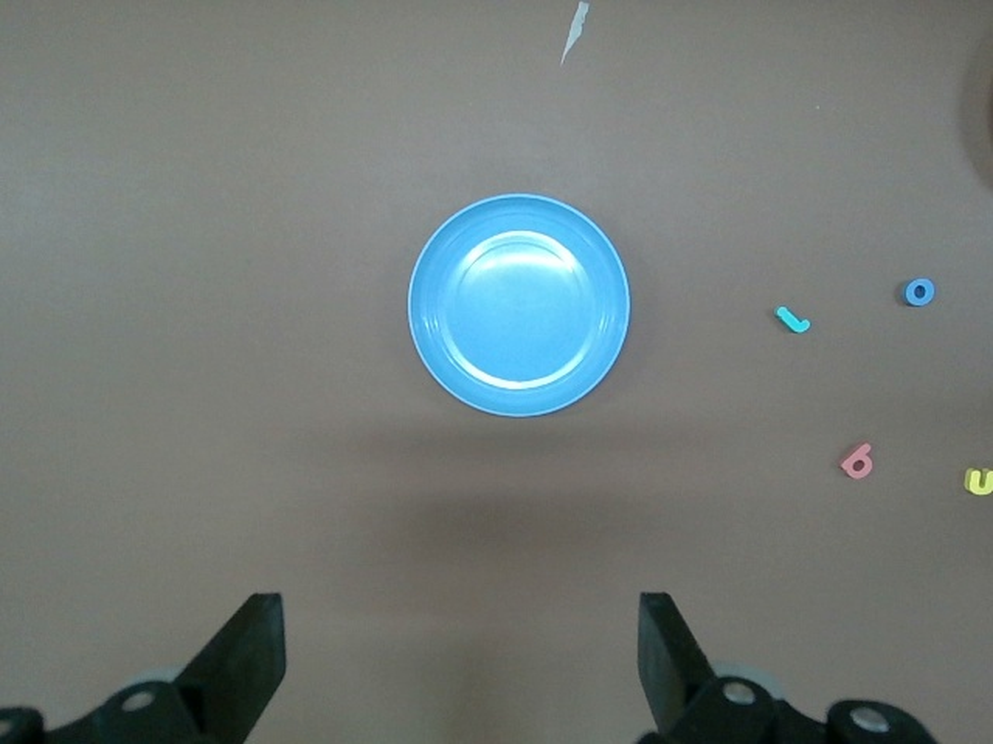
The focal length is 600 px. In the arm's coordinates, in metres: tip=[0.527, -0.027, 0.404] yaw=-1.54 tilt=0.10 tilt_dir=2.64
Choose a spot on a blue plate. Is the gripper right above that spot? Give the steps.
Blue plate: at (522, 304)
Going straight down, the gripper lands at: (511, 371)
Gap right in the picture ≈ 0.011 m
Gap up in the picture ≈ 0.061 m
Picture right, in the arm's axes = (cos(yaw), sin(yaw)) = (cos(-1.54), sin(-1.54)) = (0.031, -1.000)
Picture up, in the arm's axes = (-sin(yaw), cos(yaw)) = (1.000, 0.031)
Move = gap right × picture right + gap up × picture up = 0.011 × (0.031, -1.000) + 0.061 × (1.000, 0.031) = (0.061, -0.009) m
Goal = tip + move = (0.527, -0.027) + (0.061, -0.009) = (0.588, -0.036) m
Length of the move = √(0.061² + (-0.009)²) = 0.062 m
Lined up (within 0.02 m)? 0.062 ≥ 0.02, so no
